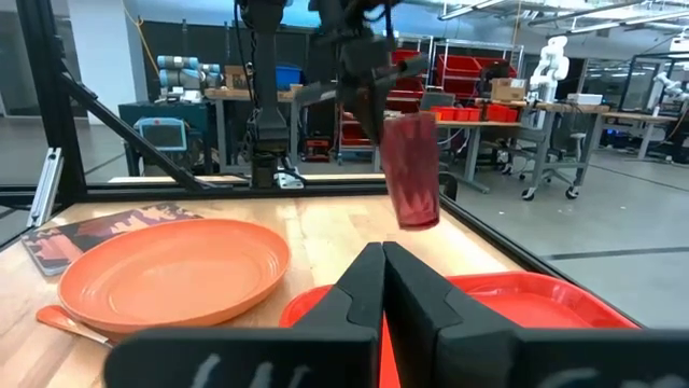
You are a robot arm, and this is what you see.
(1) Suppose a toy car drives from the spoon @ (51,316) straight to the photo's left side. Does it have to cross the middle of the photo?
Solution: no
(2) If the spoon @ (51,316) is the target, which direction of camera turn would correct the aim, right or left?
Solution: left
